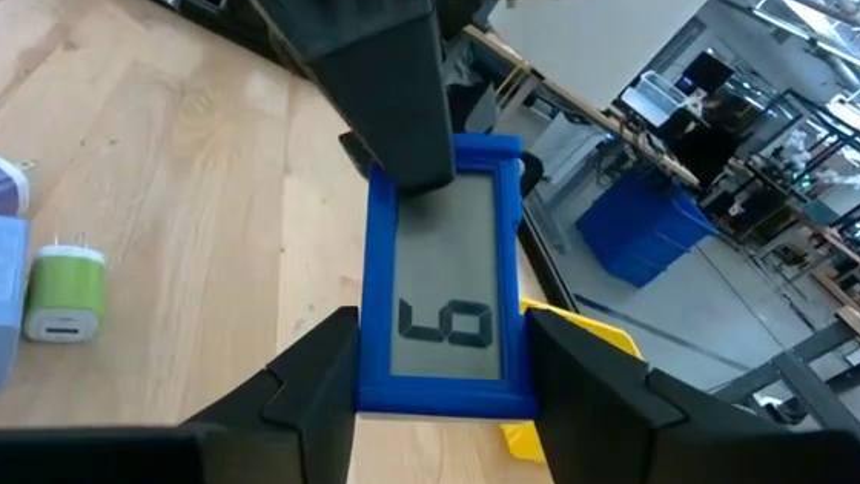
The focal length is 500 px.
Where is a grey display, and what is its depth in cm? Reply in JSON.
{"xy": [446, 297], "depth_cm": 10.1}
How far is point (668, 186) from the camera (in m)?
2.918
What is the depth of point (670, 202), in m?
2.900
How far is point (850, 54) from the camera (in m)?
4.169
